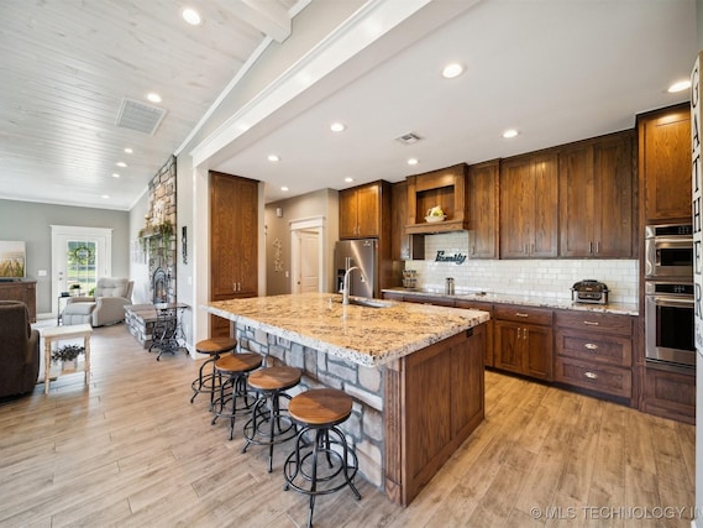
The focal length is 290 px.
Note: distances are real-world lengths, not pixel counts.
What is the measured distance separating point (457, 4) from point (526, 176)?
2.66m

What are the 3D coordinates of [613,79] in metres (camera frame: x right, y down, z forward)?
(1.91, -1.34, 2.05)

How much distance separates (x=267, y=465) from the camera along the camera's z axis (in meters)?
1.93

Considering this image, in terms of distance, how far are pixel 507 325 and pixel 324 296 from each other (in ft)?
7.04

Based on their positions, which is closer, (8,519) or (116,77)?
(8,519)

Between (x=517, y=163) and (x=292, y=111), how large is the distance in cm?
278

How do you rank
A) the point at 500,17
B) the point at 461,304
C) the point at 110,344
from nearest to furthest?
the point at 500,17, the point at 461,304, the point at 110,344

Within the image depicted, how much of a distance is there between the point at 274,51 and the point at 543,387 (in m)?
4.09

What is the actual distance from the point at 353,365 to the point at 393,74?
2012mm

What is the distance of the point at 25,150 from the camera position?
4537mm

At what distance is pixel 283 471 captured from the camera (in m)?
1.83

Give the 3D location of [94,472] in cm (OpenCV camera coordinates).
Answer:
(-162, 132, 189)

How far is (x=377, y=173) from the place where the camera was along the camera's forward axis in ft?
14.7

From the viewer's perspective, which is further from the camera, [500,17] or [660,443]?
[660,443]

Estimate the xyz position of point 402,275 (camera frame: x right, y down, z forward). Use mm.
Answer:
(915, 200, 5139)

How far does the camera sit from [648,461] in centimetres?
186

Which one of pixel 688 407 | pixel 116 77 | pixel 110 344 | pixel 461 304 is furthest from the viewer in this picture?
pixel 110 344

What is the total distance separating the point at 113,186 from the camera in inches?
258

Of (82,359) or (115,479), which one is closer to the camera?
(115,479)

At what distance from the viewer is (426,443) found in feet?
5.76

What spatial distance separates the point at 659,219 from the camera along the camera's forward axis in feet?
7.75

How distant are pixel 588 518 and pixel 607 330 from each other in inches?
71.8

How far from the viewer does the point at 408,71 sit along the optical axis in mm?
1990
